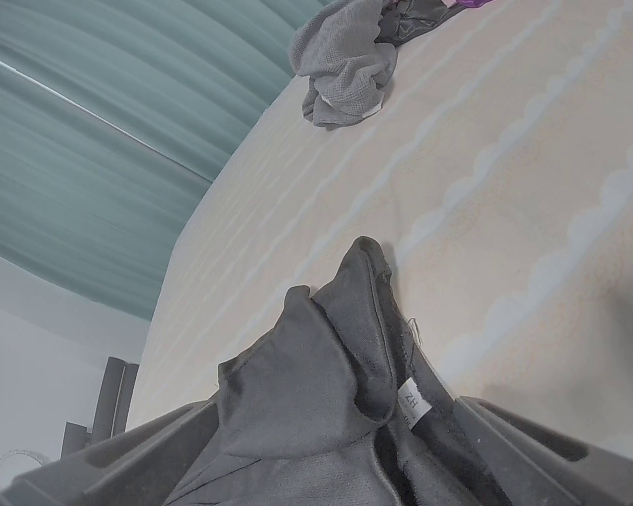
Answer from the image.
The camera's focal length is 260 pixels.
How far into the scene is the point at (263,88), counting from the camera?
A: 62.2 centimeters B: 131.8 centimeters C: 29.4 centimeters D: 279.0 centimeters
B

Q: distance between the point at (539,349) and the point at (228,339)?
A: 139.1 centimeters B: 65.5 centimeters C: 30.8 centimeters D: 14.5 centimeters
C

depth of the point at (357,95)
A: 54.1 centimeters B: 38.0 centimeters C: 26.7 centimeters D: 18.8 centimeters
C

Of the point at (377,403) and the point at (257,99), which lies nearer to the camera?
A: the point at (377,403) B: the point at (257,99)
A

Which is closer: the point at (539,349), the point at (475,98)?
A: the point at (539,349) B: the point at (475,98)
A

